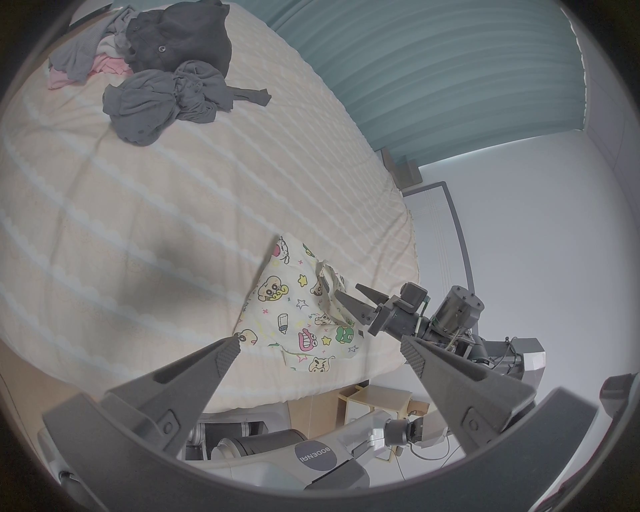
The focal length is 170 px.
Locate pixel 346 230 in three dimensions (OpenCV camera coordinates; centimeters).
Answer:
(9.1, -8.7, 58.1)

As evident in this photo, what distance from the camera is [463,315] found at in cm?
18.5

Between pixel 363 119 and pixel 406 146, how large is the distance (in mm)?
541

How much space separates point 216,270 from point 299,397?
340 millimetres

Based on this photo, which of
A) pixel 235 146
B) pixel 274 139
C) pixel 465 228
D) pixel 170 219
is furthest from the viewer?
pixel 465 228

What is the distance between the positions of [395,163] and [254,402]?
82.67 inches

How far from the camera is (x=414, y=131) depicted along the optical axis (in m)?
1.234

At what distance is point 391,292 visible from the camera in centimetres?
79.8

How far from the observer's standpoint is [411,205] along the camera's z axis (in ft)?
4.734

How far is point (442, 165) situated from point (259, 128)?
1.805 metres

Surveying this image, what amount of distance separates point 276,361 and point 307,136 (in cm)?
64.5

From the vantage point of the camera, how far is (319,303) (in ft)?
1.149

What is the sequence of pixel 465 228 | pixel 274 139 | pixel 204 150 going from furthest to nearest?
pixel 465 228 > pixel 274 139 > pixel 204 150

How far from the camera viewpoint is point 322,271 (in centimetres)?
33.5

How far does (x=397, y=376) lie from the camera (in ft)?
3.429

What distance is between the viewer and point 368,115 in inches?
45.72

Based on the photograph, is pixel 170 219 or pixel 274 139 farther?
pixel 274 139

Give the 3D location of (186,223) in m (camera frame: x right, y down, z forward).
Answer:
(-0.201, -0.049, 0.220)

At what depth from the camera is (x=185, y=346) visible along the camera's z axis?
0.188m

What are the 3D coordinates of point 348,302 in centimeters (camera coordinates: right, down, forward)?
(4.6, 7.4, 26.5)

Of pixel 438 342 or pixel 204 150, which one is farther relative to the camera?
pixel 204 150

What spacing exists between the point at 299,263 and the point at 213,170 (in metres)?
0.232

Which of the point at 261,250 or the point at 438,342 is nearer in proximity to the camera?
the point at 438,342
